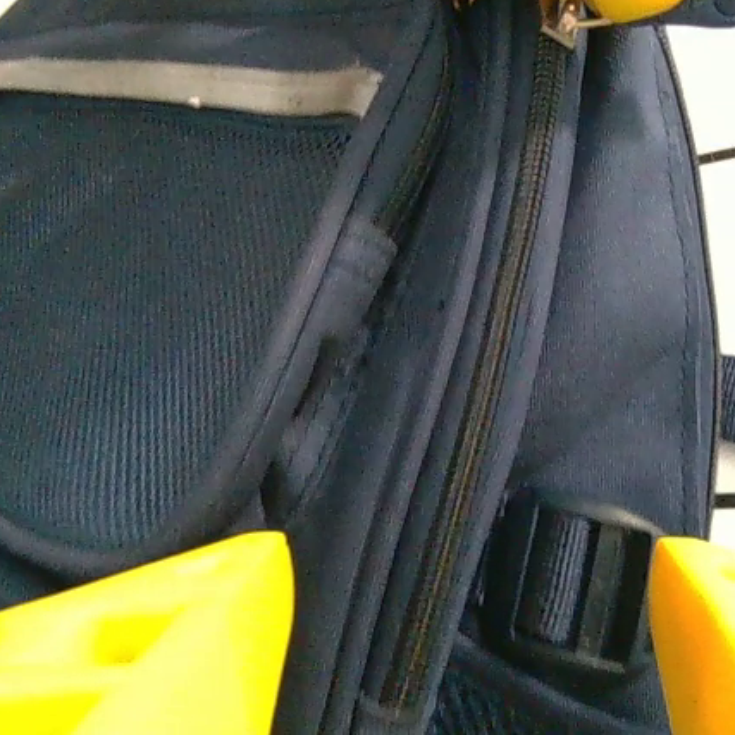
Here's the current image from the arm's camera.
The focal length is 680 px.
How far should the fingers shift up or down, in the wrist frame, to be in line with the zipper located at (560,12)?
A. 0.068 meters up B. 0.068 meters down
A
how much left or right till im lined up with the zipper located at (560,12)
0.017 meters right
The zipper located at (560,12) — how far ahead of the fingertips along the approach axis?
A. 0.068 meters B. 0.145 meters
A
